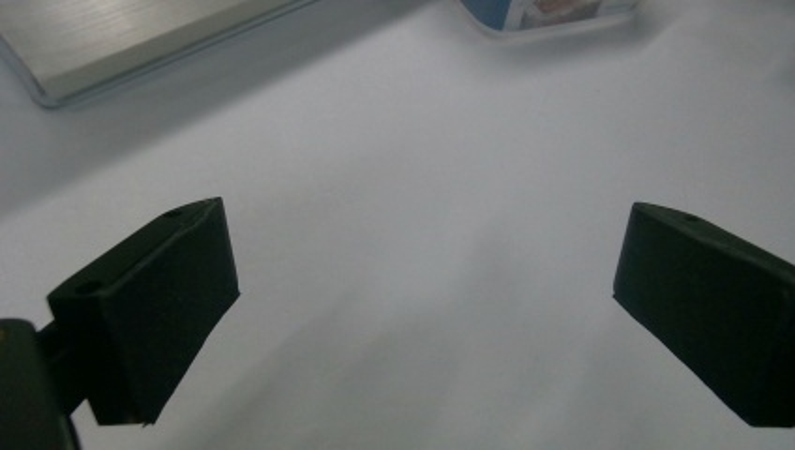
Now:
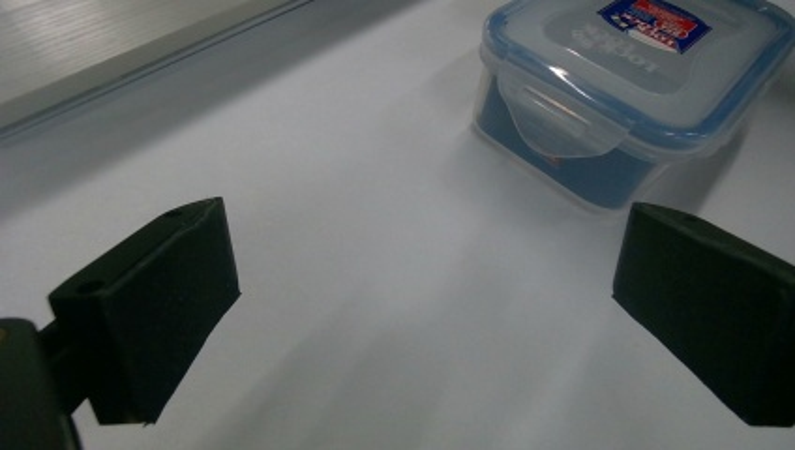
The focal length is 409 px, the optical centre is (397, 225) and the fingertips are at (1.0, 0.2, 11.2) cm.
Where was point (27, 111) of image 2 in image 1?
[93, 77]
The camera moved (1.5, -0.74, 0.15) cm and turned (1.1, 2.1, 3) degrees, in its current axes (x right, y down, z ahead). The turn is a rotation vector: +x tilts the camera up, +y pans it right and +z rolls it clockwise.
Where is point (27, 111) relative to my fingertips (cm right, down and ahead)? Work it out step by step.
Same point in image 1: (93, 77)
Lens distortion: small
Without the rotation = (93, 77) rotated by (-1.1, -2.1, -3) degrees = (64, 99)
Disparity in x = 64 - 27 = 37 px
Pixels from centre = 64 - 397 = -333 px
Depth = (focal length × move right - pixels from centre × move ahead) / disparity = (409 × 1.5 - (-333) × 0.15) / 37 = (613.5 - (-49.95)) / 37 = 663.45 / 37 = 17.9 cm
Right of the camera ≈ -16.4 cm
Down from the camera ≈ -5.0 cm
Offset = (right, down, depth) - fingertips = (-16.4, -5.0, 17.9) - (1.0, 0.2, 11.2) = (-17.4, -5.2, 6.7) cm
Would the fingertips close on that exact spot? no
